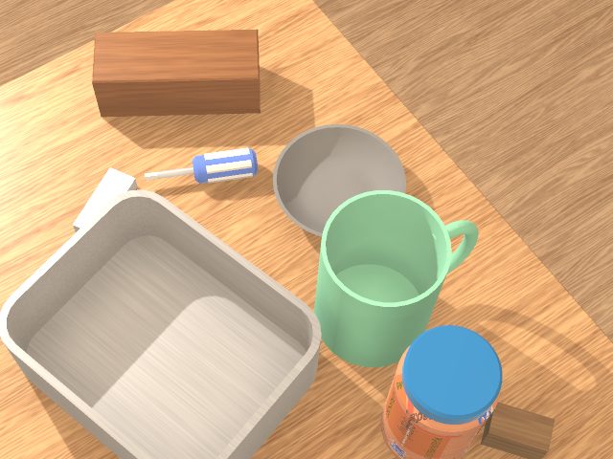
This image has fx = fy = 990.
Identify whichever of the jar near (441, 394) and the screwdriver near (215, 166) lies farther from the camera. The screwdriver lies farther out.
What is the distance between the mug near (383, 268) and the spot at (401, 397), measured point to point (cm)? Approximately 16.9 centimeters.
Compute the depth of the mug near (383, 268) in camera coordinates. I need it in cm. Somewhere near 76.7 centimeters.
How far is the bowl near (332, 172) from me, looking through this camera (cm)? Close to 80.6 centimeters.
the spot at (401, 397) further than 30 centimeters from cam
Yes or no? Yes.
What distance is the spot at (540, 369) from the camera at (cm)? Around 73.8 centimeters.
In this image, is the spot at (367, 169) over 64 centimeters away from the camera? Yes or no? Yes.
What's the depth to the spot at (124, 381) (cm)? 72.0 centimeters.
